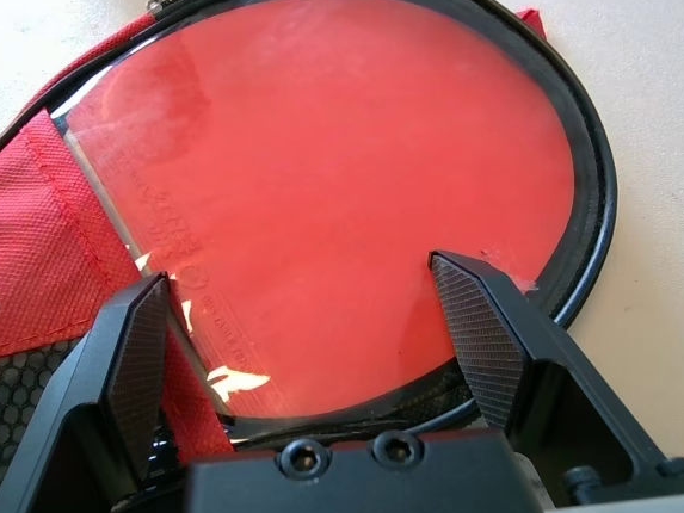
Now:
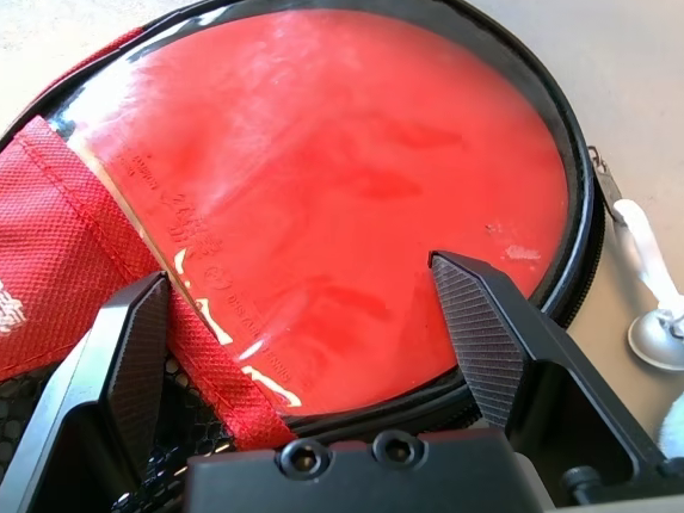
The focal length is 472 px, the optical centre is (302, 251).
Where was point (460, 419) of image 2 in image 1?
hidden
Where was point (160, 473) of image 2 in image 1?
hidden
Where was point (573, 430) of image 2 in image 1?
on the gripper
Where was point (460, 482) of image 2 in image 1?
on the gripper
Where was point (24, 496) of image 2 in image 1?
on the gripper
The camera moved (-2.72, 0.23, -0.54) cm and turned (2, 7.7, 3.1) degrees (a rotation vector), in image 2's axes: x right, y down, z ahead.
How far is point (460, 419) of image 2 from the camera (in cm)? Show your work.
In image 1: hidden, so can't triangulate
Depth: about 11.7 cm
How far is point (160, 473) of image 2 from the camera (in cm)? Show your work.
In image 1: hidden, so can't triangulate
Depth: about 11.0 cm
